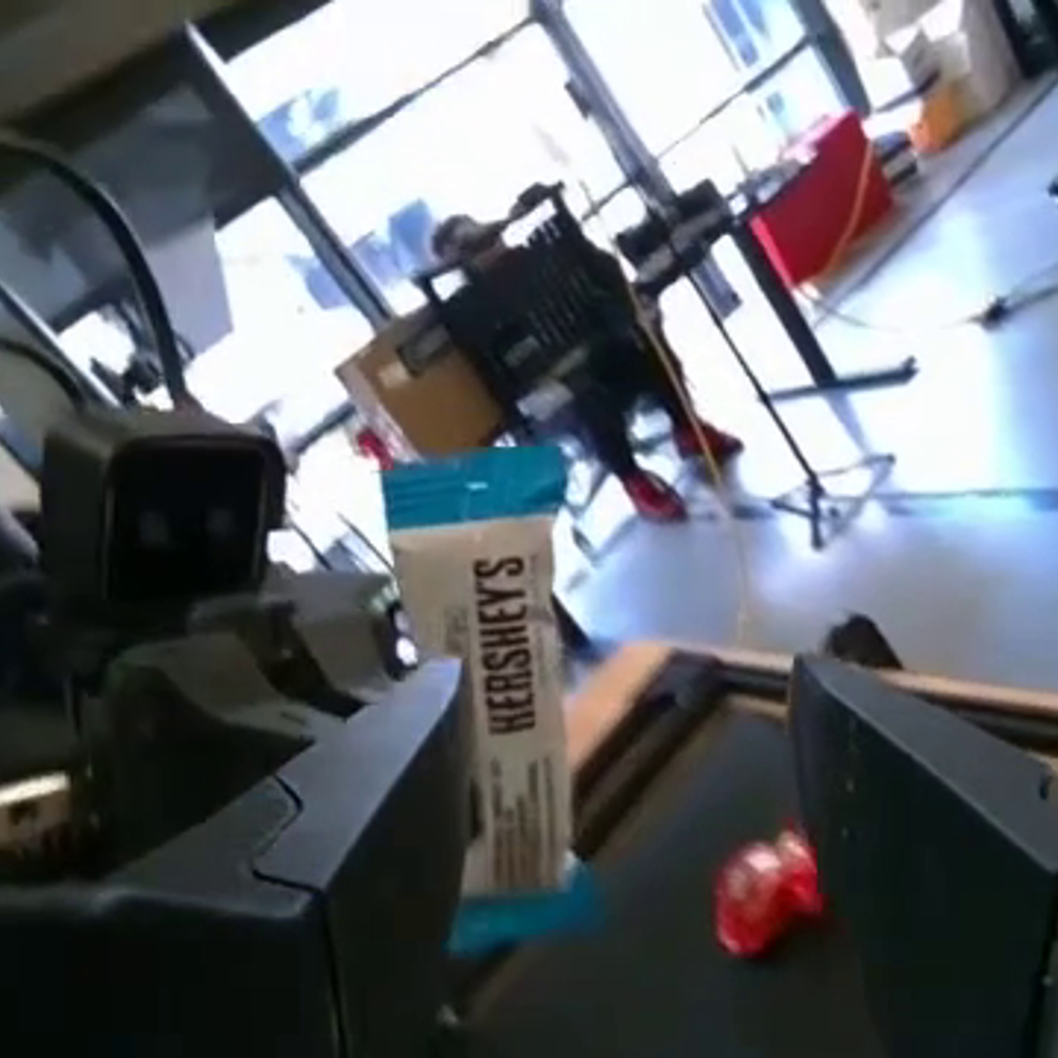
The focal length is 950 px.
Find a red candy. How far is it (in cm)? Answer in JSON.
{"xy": [765, 880], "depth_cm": 53.8}
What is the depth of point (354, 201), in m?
3.571
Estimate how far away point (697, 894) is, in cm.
59.1
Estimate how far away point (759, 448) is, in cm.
331.5
